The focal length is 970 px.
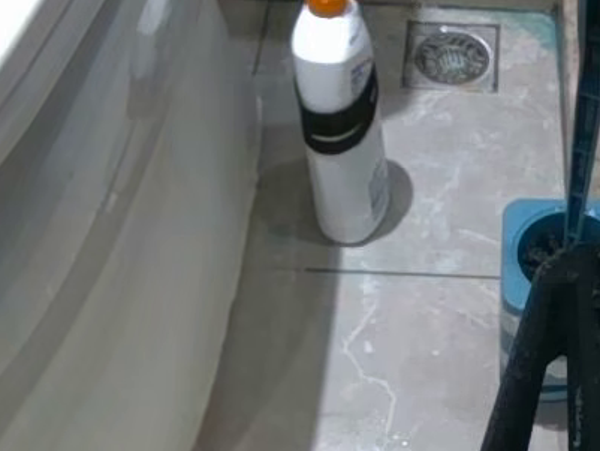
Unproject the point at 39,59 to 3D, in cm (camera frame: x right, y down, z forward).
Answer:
(-10.0, -6.5, 42.6)

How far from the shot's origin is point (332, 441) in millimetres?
727

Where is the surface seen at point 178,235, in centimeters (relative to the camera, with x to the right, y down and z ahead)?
(-8.2, 0.9, 72.9)

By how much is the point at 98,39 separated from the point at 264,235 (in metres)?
0.396

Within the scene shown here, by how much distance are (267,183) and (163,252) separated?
0.190 m

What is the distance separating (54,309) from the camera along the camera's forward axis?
1.521 feet

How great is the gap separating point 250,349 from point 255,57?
310 millimetres

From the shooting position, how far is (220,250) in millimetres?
829

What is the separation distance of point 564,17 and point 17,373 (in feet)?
2.093

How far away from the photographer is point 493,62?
930mm

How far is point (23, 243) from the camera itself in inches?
16.29

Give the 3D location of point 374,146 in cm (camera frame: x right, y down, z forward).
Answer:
(6.0, -6.1, 75.9)

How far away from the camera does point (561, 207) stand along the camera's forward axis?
64.6 centimetres

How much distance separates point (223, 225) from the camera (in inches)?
33.24

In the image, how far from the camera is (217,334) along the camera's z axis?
2.579 feet

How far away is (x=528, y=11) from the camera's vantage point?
3.154 ft

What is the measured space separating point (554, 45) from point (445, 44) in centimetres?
10.6
